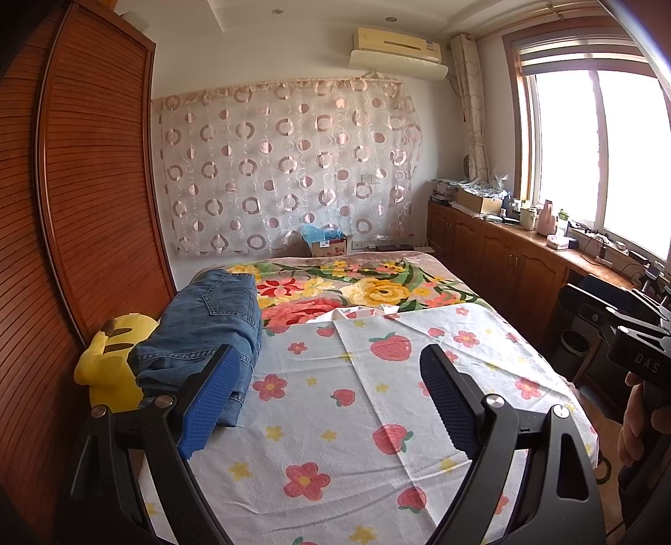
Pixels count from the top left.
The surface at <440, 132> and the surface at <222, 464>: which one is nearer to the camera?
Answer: the surface at <222, 464>
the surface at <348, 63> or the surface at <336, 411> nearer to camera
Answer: the surface at <336, 411>
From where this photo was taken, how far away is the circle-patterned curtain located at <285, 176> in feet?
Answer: 6.5 ft
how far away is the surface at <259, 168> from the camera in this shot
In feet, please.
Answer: 6.3 ft
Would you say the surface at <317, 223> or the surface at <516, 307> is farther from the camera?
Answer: the surface at <317, 223>
